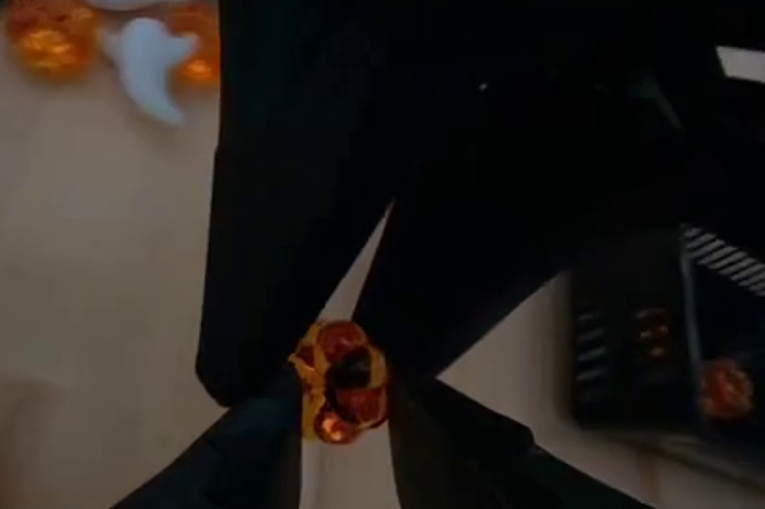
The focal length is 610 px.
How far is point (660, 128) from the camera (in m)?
0.105
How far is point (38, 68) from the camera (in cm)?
16.0
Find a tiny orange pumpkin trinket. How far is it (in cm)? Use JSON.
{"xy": [51, 19], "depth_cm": 16.2}
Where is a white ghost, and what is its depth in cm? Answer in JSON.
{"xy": [141, 47], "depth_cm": 16.9}
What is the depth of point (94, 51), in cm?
17.0
